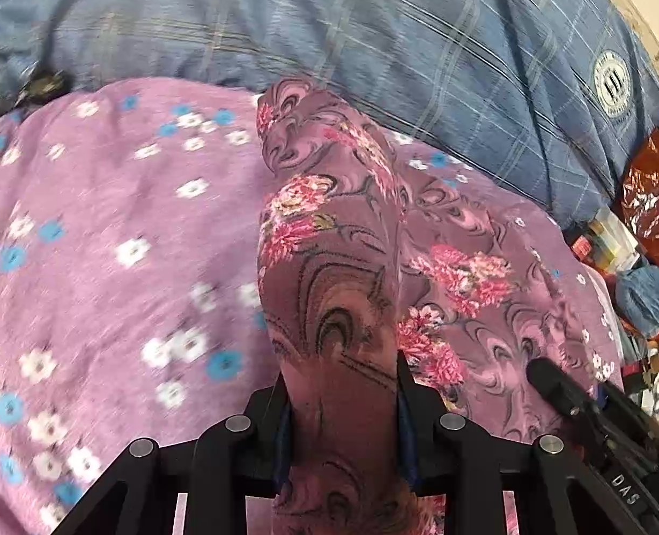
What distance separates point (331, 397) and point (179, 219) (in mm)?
209

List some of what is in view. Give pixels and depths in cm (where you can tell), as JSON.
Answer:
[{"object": "floral garment", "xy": [334, 252]}, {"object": "purple flowered bedspread", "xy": [88, 258], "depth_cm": 19.7}]

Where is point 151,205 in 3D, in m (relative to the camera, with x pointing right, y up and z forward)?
(-0.147, 0.051, 0.241)

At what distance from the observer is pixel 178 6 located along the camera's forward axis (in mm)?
281

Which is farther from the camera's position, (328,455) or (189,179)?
(189,179)

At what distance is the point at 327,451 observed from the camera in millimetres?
86

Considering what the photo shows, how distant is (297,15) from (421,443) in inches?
17.21

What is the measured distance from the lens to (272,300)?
9.9 cm

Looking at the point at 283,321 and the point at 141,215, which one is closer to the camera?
the point at 283,321

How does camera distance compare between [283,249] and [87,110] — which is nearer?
[283,249]

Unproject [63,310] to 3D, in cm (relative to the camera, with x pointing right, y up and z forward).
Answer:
(-18.2, -2.9, 17.1)

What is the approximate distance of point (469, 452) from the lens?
63 mm

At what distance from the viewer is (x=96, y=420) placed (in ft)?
0.49

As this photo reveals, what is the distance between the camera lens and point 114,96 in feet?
0.94

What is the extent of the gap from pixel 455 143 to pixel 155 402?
0.49 metres

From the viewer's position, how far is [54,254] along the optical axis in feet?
0.61

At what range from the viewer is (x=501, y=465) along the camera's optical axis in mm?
62

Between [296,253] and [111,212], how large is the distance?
0.701 ft
